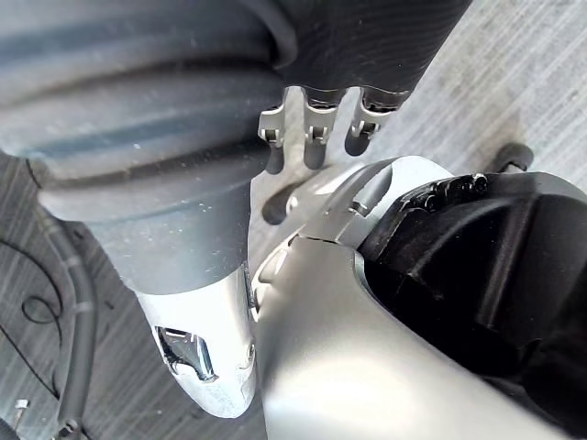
how far away is point x=15, y=355 from the camera in this shot
Use millimetres. Roughly is fine. 882 mm.
Tell me the distance from the viewpoint to point x=289, y=172. Use millimetres. Roughly is fine. 599 mm.
From the camera, how far is point x=107, y=240? Use millimetres. Roughly is fine. 48 mm.
Could you figure out which of point x=208, y=70 and point x=551, y=326 is farther away? Point x=551, y=326.
